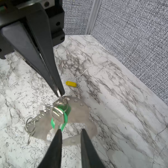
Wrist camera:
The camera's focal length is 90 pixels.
**How much more forward travel do the fingers need to be level with the yellow key tag @ (71, 84) (centimeters)? Tell me briefly.**
The yellow key tag @ (71, 84) is 29 cm ahead.

